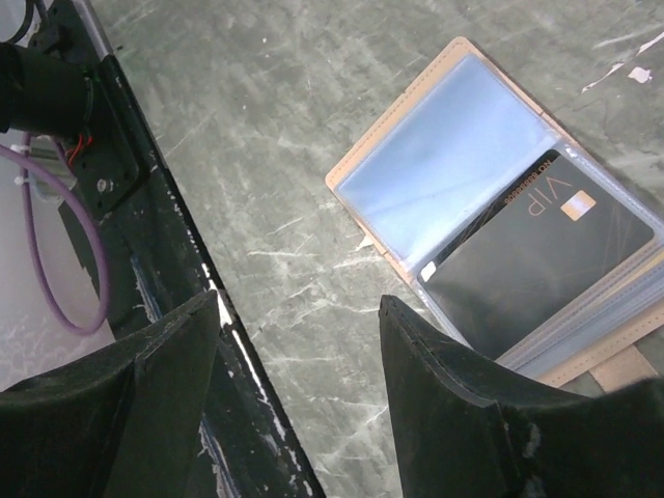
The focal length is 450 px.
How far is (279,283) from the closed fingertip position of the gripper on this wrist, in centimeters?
14.3

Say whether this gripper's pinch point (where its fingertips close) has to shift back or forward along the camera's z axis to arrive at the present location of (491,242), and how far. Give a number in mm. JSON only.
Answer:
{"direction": "forward", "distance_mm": 59}

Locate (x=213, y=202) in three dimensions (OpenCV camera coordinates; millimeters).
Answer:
(-85, -33, 316)

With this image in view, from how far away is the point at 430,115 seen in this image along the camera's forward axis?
22.4 centimetres

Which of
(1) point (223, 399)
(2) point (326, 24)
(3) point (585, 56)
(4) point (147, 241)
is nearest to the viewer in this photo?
(3) point (585, 56)

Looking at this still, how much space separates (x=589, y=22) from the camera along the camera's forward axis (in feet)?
0.672

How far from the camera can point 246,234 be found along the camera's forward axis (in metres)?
0.302

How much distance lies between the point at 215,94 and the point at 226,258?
116 mm

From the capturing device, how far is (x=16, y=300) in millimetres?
445

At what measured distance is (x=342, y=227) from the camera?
26.7 cm

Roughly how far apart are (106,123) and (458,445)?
375 millimetres

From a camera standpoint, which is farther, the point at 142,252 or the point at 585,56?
the point at 142,252

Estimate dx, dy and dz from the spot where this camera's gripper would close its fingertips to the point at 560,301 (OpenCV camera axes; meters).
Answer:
(0.107, 0.004, 0.043)

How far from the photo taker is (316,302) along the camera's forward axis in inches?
10.89

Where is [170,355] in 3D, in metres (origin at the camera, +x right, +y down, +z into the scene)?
(-0.036, 0.024, 0.098)

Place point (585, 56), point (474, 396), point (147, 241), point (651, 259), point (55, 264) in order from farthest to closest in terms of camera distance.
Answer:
point (55, 264)
point (147, 241)
point (585, 56)
point (651, 259)
point (474, 396)

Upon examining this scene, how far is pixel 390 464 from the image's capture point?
10.06 inches

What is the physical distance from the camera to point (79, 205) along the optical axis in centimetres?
33.6

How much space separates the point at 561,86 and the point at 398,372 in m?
0.170

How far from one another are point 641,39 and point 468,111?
7.5 centimetres

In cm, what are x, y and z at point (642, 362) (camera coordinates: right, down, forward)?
(13.4, 4.9, 19.9)

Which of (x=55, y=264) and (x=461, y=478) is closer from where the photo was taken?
(x=461, y=478)

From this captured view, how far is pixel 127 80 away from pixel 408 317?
34.5cm

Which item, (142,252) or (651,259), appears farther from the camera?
(142,252)

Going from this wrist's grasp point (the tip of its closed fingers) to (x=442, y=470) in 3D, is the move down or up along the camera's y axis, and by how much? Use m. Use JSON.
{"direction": "down", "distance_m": 0.019}

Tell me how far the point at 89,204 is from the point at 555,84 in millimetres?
349

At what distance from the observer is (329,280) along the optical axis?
10.71 inches
